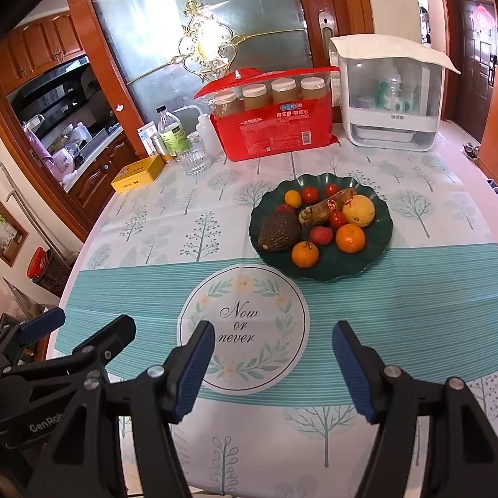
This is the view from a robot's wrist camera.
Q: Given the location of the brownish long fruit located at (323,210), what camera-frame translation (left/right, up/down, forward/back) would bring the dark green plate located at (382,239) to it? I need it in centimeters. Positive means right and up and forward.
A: -9.0, +4.6, +2.1
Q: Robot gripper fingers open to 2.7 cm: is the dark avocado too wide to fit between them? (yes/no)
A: Yes
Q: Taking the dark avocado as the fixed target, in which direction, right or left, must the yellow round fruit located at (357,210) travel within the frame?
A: left
